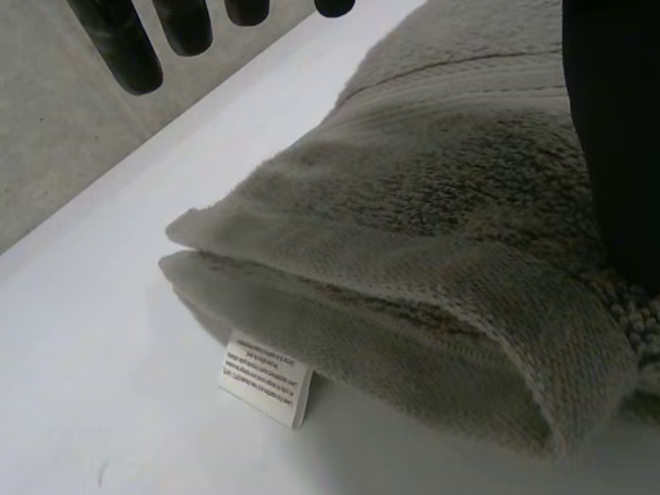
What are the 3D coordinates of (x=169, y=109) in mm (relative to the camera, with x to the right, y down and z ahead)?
(-198, -172, 661)

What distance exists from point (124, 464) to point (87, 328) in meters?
0.145

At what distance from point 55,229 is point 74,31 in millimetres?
222

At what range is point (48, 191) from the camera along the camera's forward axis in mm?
618

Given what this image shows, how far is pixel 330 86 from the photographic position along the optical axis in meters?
0.512

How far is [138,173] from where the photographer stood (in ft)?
1.919

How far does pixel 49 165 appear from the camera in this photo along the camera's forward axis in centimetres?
61.4

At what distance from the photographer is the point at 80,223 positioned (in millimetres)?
557

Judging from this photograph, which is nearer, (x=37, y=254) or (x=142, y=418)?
(x=142, y=418)

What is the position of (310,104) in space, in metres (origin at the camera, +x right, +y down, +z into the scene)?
(-0.018, -0.136, 0.501)

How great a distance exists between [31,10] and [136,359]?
0.436 metres

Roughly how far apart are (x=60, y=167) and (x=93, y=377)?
342mm

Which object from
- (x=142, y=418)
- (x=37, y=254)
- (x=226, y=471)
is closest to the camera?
(x=226, y=471)

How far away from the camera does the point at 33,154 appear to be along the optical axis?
603 mm

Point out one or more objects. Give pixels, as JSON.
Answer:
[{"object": "white label", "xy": [264, 377]}, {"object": "towel", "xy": [434, 203]}]

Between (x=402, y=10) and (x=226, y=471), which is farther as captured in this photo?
(x=402, y=10)

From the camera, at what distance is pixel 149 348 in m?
0.361

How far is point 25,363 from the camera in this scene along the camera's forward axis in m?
0.416
